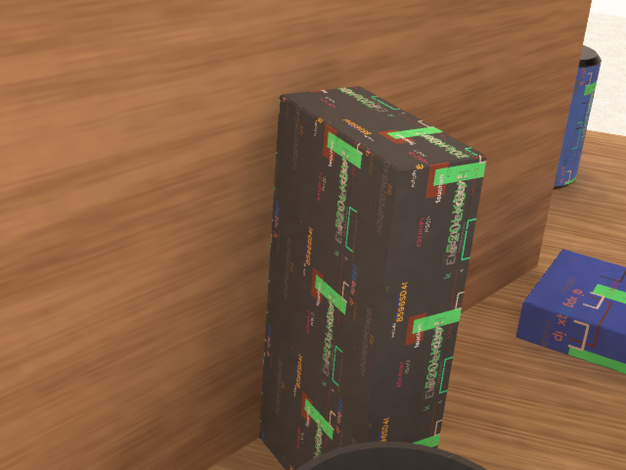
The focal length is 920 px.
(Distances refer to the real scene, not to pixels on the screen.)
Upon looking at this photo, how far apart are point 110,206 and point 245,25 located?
0.084 meters

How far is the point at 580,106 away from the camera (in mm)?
726

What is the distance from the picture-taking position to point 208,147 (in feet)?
1.156

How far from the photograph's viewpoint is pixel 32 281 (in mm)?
312

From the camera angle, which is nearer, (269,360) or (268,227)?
(268,227)

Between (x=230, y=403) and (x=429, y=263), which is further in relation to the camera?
(x=230, y=403)

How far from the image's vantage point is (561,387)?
0.505 metres

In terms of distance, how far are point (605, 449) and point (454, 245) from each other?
186 millimetres

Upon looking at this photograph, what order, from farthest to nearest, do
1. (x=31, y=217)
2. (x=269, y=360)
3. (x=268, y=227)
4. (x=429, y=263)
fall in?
(x=269, y=360), (x=268, y=227), (x=429, y=263), (x=31, y=217)

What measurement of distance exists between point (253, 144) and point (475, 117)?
171mm

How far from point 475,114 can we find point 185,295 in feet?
0.677

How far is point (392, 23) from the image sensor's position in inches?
16.20

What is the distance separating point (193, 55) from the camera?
1.082 feet

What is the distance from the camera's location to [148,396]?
377 mm

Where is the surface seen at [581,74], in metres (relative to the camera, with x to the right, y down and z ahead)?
(0.209, -0.124, 0.712)

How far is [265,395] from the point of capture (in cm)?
43.3

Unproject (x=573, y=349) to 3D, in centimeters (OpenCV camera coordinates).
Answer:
(15.1, 6.6, 53.1)
